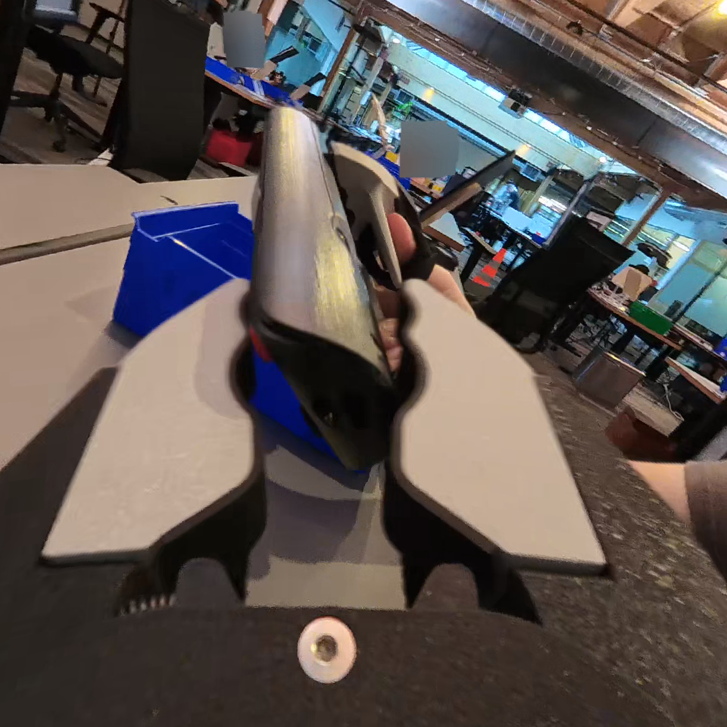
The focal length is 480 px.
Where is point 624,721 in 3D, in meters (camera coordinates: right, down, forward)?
(0.024, 0.033, 0.051)

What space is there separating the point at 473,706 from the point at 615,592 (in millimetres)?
25

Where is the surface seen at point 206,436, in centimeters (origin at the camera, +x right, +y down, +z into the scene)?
(-2.6, 1.1, 7.8)

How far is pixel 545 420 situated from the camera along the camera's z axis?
0.286ft

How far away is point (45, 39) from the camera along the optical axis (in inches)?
89.81

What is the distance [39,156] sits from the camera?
2.332 metres

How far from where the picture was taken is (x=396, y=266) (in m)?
0.225

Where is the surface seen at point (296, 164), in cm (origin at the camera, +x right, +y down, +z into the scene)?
(-2.1, -6.2, 13.9)

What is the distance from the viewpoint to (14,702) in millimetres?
46

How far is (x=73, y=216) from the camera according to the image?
1.728ft

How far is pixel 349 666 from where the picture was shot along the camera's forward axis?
53mm

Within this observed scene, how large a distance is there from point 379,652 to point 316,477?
1.166ft

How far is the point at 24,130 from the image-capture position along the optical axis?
2.494 metres

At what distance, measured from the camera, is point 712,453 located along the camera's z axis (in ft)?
2.539
